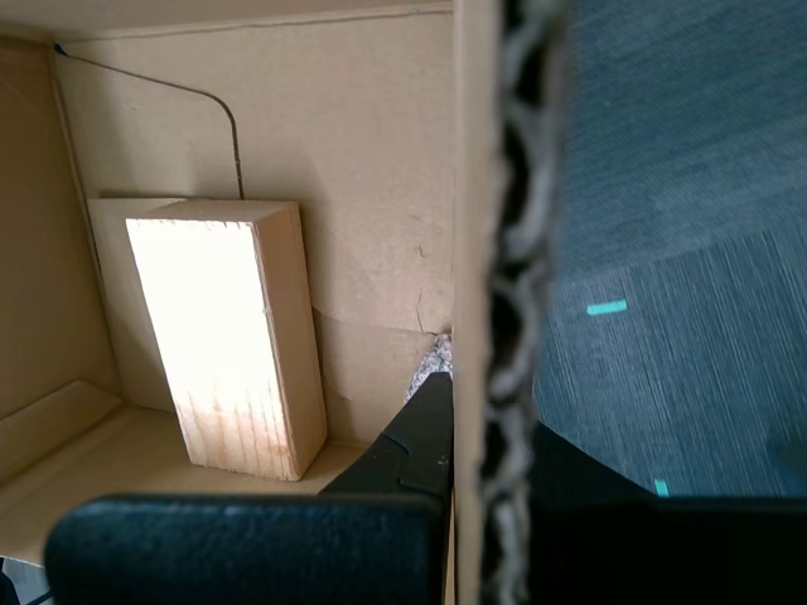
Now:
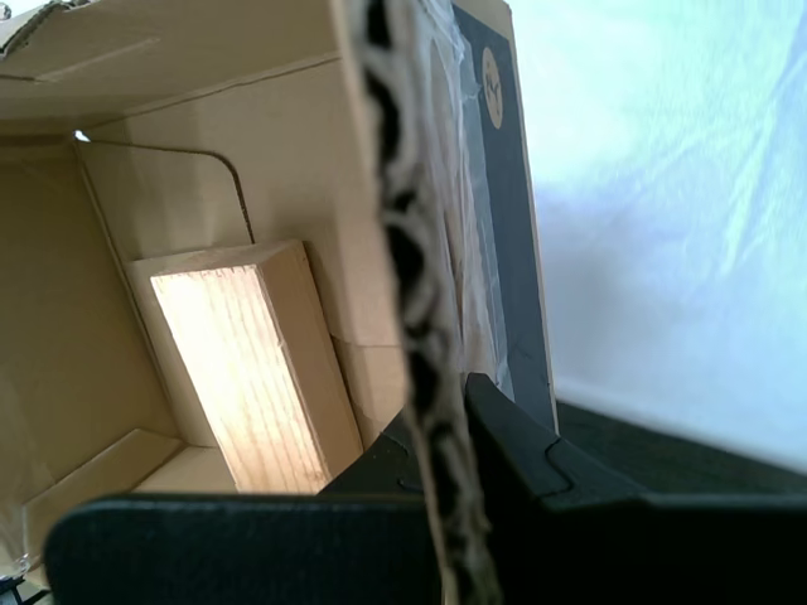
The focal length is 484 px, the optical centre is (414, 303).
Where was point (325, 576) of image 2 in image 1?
on the gripper
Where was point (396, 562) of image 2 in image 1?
on the gripper
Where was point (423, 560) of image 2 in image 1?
on the gripper
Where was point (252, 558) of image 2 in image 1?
on the gripper
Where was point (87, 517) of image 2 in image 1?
on the gripper
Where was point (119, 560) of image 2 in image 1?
on the gripper
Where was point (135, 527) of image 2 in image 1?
on the gripper
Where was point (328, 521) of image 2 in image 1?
on the gripper
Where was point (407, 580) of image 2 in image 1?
on the gripper
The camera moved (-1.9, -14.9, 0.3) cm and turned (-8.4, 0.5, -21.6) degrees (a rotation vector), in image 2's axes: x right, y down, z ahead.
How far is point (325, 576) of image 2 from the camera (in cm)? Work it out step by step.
Same point in image 1: it moves with the camera, so can't triangulate
Depth ≈ 3.4 cm
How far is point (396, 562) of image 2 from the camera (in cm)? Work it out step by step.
Same point in image 1: it moves with the camera, so can't triangulate
Depth ≈ 3.4 cm
